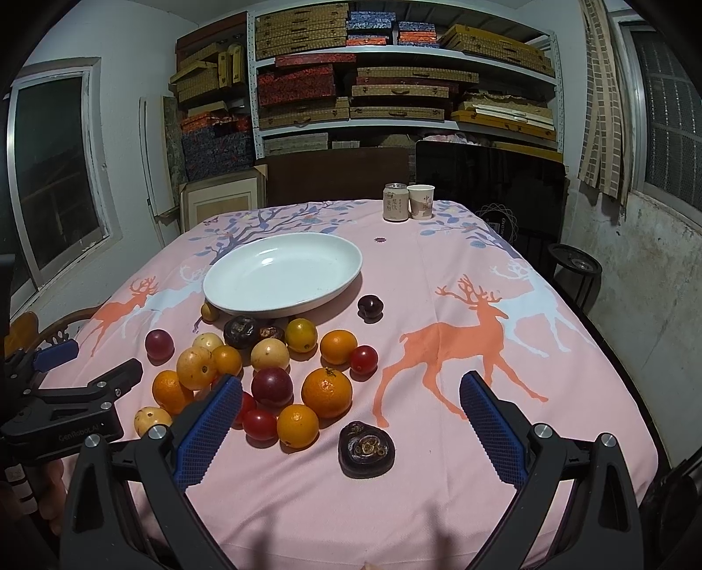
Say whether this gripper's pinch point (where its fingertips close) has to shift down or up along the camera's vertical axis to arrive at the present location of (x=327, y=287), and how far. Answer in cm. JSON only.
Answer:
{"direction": "up", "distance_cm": 5.3}

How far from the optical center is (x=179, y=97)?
115.5 cm

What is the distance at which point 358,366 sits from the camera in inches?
10.19

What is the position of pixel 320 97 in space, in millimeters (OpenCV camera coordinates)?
(-175, -1063, 1125)

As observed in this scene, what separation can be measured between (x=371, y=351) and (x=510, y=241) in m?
1.56

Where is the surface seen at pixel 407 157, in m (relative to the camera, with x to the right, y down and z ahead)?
(0.303, -0.792, 1.347)

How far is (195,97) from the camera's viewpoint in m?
1.19

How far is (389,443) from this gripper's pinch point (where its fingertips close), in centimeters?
9.8

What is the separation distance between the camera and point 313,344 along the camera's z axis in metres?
0.29

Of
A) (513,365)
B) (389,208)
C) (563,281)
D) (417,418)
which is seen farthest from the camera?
(563,281)

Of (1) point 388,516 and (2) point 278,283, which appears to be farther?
(2) point 278,283

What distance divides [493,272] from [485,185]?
3.802ft

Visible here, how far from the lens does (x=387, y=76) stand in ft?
3.76

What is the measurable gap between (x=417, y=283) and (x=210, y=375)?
1.027ft

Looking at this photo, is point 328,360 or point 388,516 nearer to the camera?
point 388,516

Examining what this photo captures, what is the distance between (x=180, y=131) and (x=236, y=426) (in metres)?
2.03

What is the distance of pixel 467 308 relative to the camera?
34.6cm

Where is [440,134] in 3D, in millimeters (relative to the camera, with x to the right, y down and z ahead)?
(509, -962, 1310)

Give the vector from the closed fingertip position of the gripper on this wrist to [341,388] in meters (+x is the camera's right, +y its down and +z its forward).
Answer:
(-0.011, 0.039, 0.090)

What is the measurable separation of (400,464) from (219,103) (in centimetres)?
207.1

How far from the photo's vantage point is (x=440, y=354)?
282 mm

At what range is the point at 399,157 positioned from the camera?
4.429 ft

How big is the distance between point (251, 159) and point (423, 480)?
5.887 ft

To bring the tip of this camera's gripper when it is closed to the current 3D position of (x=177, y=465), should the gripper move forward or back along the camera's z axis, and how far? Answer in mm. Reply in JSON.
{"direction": "back", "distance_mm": 75}

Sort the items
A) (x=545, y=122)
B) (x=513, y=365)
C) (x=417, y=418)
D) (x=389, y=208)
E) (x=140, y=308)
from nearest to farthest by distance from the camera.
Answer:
(x=417, y=418)
(x=513, y=365)
(x=140, y=308)
(x=389, y=208)
(x=545, y=122)

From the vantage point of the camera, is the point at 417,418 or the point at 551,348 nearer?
the point at 417,418

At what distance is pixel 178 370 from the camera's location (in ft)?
0.69
